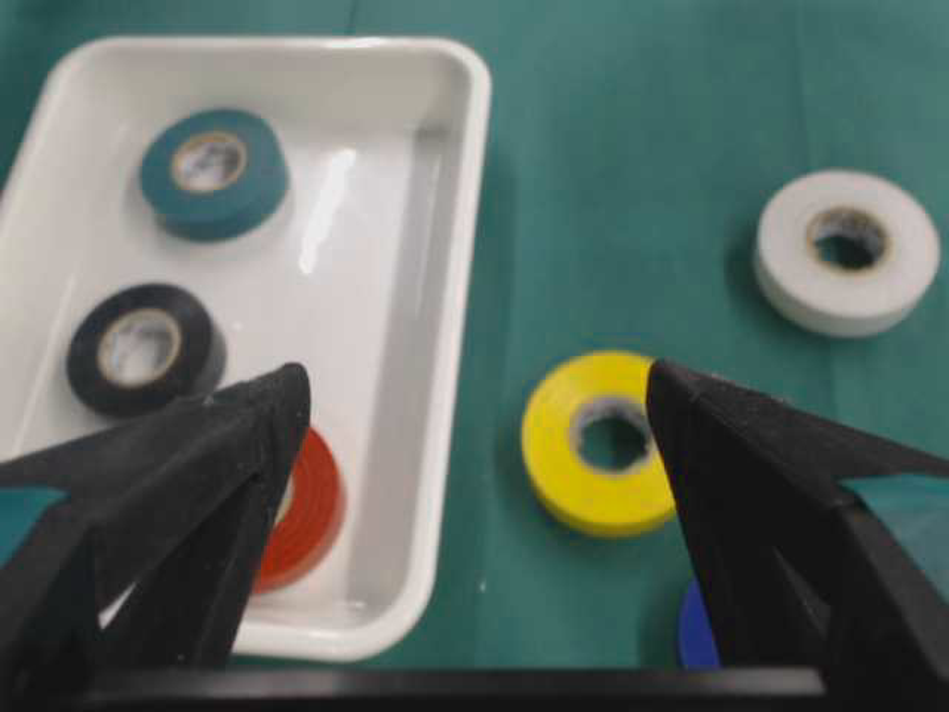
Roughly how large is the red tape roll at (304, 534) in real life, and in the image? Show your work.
True size ≈ 5.5 cm
Edges: (285, 585), (331, 453)
Apparent size = √((331 − 285)² + (585 − 453)²) = 140 px
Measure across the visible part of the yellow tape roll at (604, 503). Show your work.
True size ≈ 7.5 cm
Edges: (578, 358), (608, 536)
Apparent size = √((608 − 578)² + (536 − 358)²) = 181 px
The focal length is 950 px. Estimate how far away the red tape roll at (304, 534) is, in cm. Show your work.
Distance = focal length × true size ÷ apparent size = 950 × 5.5 ÷ 140 = 37.3 cm
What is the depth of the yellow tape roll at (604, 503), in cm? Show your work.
Distance = focal length × true size ÷ apparent size = 950 × 7.5 ÷ 181 = 39.4 cm
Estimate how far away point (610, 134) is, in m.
0.47
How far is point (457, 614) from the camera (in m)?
0.37
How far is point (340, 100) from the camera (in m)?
0.48
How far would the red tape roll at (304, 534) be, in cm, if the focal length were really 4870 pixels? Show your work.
Distance = focal length × true size ÷ apparent size = 4870 × 5.5 ÷ 140 = 191.3 cm
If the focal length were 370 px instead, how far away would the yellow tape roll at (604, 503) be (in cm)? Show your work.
Distance = focal length × true size ÷ apparent size = 370 × 7.5 ÷ 181 = 15.3 cm
